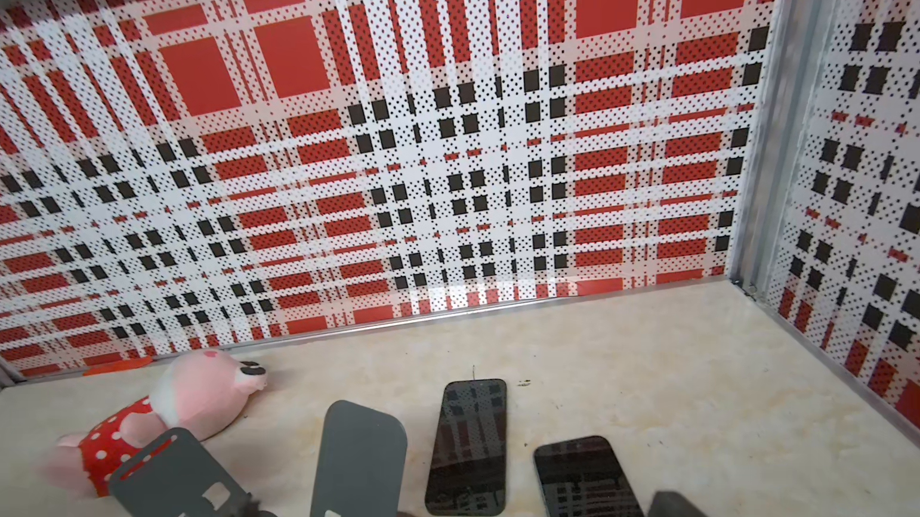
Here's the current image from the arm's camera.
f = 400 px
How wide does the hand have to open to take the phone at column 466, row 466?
7.1 cm
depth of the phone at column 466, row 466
37.3 cm
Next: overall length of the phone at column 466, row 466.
14.0 cm
